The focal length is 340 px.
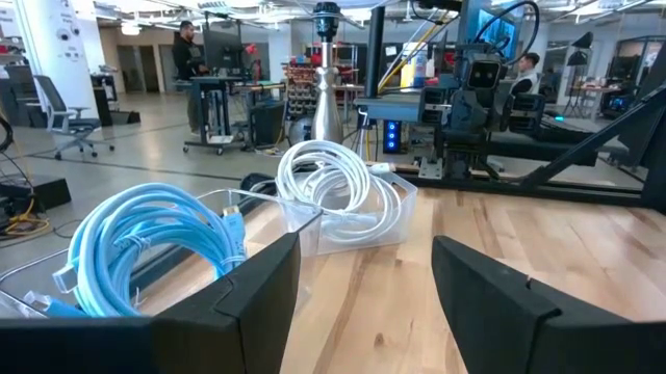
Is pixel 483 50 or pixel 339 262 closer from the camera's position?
pixel 339 262

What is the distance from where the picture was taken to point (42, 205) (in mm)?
2635

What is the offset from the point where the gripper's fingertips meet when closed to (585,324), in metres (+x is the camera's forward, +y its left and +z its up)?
(-0.054, -0.031, -0.003)

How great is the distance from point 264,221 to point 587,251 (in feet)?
1.45

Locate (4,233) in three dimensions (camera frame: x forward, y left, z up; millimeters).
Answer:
(2211, 2193, -286)

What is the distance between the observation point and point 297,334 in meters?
0.31

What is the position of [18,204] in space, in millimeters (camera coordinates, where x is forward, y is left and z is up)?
(2567, 2445, -109)

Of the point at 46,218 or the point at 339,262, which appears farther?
the point at 46,218

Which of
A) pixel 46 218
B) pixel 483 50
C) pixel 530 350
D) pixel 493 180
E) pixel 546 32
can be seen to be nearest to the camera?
pixel 530 350

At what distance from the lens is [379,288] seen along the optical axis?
1.201 ft

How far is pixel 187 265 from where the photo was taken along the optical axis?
1.335ft

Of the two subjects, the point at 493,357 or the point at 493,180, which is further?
the point at 493,180

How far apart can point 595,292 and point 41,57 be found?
5227 mm

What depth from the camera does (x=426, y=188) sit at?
655 millimetres

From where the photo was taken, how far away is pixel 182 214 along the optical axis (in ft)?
1.00

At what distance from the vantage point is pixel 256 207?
0.57m

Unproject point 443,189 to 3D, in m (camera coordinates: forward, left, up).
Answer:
(0.650, -0.208, 0.001)

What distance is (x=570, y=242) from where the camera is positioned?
45.4 cm

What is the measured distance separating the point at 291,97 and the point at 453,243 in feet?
12.42

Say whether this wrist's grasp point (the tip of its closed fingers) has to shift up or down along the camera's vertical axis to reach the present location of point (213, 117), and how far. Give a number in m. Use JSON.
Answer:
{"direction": "up", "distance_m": 0.876}

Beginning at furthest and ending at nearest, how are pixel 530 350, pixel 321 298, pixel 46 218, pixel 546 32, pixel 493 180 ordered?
pixel 546 32 → pixel 46 218 → pixel 493 180 → pixel 321 298 → pixel 530 350

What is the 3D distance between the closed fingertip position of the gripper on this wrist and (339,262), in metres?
0.31

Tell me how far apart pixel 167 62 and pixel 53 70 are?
138.5cm

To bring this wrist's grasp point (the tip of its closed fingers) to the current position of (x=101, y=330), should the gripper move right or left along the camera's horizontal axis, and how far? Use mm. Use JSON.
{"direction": "left", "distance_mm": 35}

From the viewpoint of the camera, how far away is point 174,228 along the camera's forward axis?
1.014 feet

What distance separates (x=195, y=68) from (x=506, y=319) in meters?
4.96

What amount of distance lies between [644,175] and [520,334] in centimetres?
81.9
